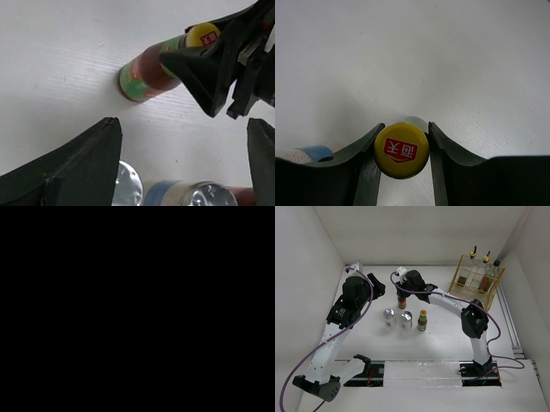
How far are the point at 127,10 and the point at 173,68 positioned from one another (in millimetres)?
193

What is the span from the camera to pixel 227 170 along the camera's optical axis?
515 millimetres

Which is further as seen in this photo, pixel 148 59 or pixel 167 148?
pixel 167 148

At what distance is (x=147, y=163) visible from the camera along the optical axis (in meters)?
0.481

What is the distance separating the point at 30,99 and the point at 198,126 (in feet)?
0.717

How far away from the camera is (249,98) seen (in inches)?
11.16

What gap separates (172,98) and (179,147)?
0.067 meters

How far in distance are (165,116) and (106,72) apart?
9.7cm

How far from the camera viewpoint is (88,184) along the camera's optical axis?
0.111m

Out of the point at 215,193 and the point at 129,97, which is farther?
the point at 129,97

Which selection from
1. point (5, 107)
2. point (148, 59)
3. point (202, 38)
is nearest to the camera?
point (202, 38)

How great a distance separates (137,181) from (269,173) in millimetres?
231

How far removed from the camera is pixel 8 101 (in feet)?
1.448

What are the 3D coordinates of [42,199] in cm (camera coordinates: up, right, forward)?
(-2.0, -1.9, 8.1)

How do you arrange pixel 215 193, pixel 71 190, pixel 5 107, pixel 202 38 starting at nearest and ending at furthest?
pixel 71 190, pixel 202 38, pixel 215 193, pixel 5 107

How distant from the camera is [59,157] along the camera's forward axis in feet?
0.346

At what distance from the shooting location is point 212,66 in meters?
0.296

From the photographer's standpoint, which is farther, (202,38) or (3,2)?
(3,2)

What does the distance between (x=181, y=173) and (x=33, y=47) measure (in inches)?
9.58

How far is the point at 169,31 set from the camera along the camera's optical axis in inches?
20.44

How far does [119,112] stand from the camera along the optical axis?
0.479 m

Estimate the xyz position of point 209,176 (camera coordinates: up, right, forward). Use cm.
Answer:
(-10.1, 9.9, 50.4)

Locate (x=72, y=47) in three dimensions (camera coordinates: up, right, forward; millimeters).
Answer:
(69, -79, 473)
